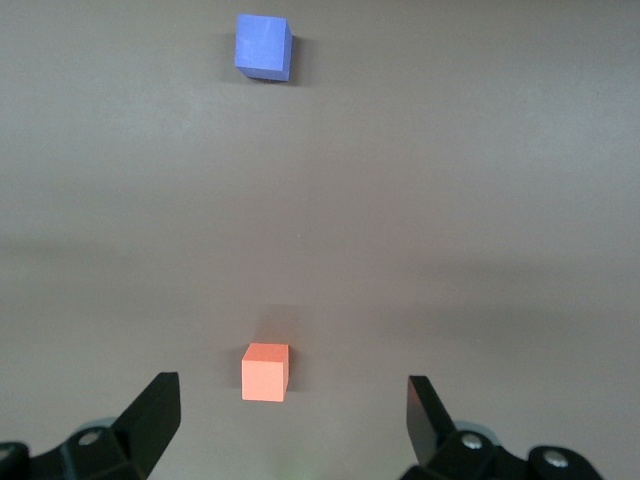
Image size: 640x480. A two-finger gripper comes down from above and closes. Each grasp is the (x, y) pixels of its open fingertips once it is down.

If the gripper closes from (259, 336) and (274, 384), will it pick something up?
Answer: No

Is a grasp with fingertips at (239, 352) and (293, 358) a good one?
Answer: Yes

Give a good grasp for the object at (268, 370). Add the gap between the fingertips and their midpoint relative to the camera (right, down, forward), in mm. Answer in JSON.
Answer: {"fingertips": [[240, 368], [292, 371]], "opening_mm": 80, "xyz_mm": [-85, 194, 584]}

